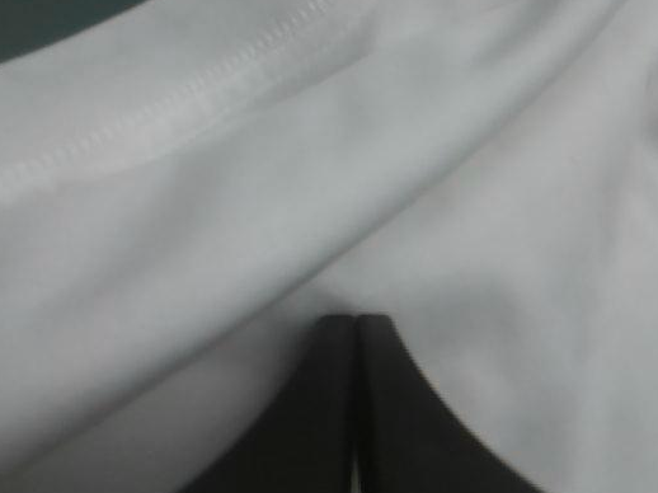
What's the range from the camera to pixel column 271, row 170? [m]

Approx. 0.120 m.

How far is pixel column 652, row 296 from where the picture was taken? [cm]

Approx. 16.0 cm.

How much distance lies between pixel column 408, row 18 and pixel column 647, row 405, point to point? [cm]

Approx. 10.9 cm.

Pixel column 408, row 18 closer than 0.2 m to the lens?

Yes.

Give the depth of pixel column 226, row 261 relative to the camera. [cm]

Approx. 11.3 cm.

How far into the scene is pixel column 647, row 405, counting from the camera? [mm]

Approx. 153 mm.

